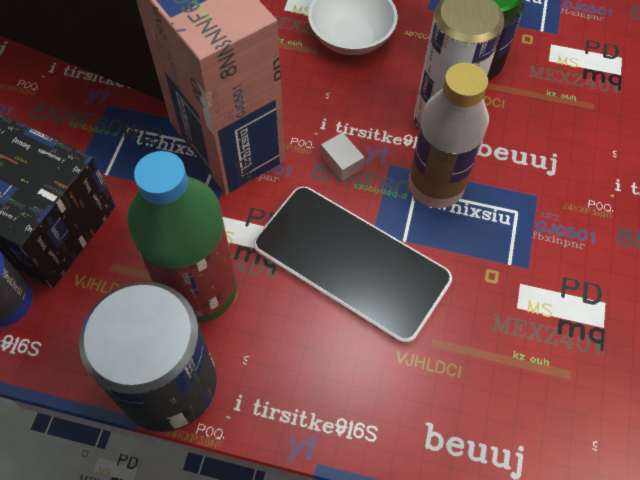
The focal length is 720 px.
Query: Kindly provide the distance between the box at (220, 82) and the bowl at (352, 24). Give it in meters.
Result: 0.256
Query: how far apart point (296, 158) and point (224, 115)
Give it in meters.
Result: 0.121
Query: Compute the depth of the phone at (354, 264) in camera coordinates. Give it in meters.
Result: 0.585
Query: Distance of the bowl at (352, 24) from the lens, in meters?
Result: 0.714
